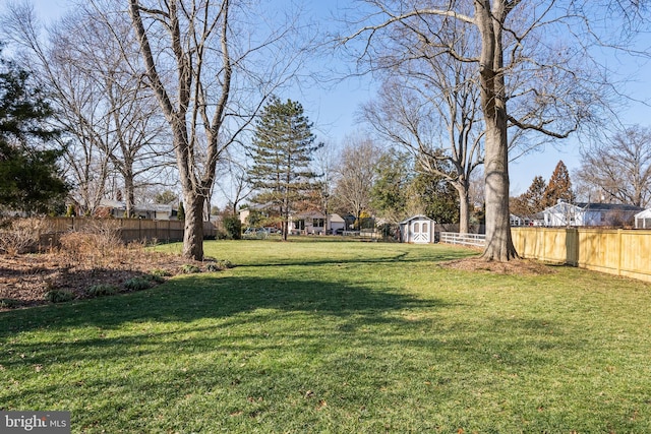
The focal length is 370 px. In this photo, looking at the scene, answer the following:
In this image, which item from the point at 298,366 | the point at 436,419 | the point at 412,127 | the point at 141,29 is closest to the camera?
the point at 436,419

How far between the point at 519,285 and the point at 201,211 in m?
9.16

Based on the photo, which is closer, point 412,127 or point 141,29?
point 141,29

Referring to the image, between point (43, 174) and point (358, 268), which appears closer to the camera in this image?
point (43, 174)

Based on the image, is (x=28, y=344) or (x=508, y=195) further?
(x=508, y=195)

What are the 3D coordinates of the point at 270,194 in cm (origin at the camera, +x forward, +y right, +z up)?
(3281, -496, 200)

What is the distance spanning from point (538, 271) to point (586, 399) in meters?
7.92

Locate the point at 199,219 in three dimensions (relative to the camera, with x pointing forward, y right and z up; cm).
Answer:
(1174, -402, -7)

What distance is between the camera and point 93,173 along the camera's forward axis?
747 inches

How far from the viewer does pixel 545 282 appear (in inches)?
344

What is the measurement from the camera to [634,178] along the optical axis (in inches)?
1531

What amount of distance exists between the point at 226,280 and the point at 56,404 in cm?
612

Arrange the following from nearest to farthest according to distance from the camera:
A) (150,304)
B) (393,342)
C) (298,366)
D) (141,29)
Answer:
(298,366)
(393,342)
(150,304)
(141,29)

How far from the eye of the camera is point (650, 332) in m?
4.80

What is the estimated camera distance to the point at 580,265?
11.5m

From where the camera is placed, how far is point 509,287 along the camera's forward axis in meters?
8.02

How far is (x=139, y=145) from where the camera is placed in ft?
65.0

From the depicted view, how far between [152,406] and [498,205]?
10523mm

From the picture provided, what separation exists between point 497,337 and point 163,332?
13.6 feet

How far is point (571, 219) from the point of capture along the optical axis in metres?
41.9

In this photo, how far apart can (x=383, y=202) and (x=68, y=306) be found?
32176 mm

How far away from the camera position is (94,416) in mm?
2590

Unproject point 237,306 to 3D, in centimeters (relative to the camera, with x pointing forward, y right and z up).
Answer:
(602, -144, -147)
